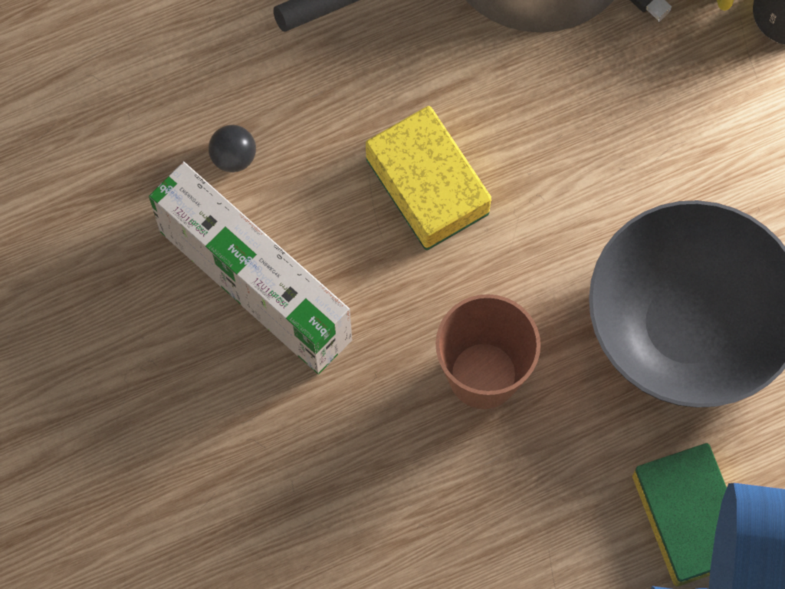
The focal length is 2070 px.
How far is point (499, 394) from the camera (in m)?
1.596
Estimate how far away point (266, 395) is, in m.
1.683
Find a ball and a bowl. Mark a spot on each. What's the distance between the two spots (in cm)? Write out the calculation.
Ball: at (231, 148), depth ≈ 170.8 cm
Bowl: at (692, 304), depth ≈ 170.1 cm
Difference across the image ≈ 39.9 cm
Depth difference = 170.8 - 170.1 = 0.7 cm
Distance = √(difference across the image² + depth difference²) = √(39.9² + 0.7²) = 39.9 cm
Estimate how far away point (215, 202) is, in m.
1.641
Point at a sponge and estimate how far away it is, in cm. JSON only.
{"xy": [683, 508], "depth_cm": 162.4}
